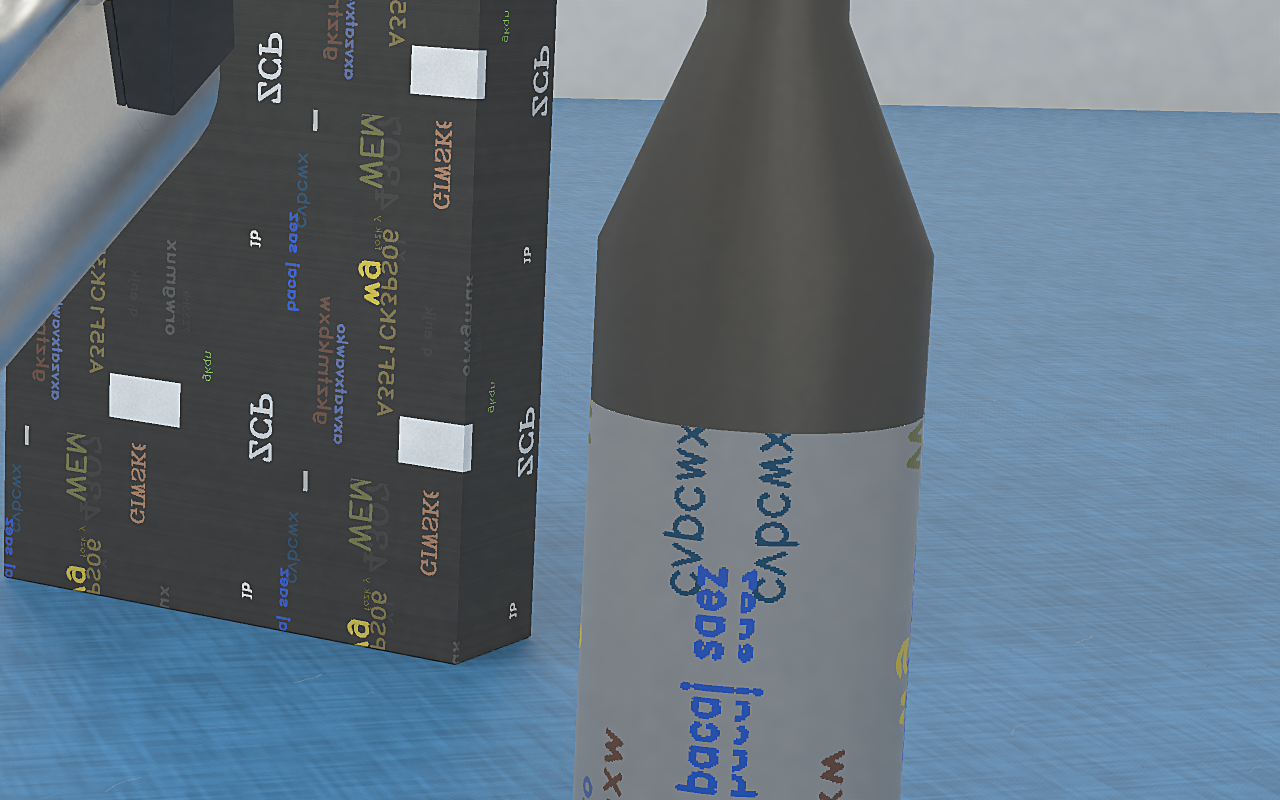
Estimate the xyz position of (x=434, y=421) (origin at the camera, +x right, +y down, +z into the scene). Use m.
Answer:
(-0.070, 0.007, 1.000)

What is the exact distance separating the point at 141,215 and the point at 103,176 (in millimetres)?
557

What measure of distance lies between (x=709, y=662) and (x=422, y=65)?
0.39 m

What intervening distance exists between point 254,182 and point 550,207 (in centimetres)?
149.1

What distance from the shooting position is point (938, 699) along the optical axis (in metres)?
0.99

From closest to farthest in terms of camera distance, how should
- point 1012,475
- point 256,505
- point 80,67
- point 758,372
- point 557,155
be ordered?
point 80,67, point 758,372, point 256,505, point 1012,475, point 557,155

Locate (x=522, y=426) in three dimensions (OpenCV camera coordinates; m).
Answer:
(-0.041, 0.009, 1.028)

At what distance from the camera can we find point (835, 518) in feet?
2.10

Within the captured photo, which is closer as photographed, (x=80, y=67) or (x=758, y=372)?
(x=80, y=67)

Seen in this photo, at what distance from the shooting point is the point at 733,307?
62.8cm

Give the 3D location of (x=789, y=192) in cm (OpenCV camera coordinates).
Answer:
(3.2, -4.4, 63.0)

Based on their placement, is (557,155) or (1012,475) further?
(557,155)

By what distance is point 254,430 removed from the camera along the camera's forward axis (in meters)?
1.04

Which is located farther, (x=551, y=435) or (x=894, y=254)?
(x=551, y=435)

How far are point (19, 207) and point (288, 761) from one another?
43.5cm

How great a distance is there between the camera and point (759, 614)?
0.64m

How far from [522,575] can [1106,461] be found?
491 mm

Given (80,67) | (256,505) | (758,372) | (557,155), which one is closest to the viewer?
(80,67)

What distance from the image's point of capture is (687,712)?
64.4 centimetres

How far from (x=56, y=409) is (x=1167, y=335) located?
3.261 feet

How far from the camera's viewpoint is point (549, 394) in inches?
61.71

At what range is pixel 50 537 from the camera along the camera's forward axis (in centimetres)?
109.0

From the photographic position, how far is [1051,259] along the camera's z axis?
2300mm
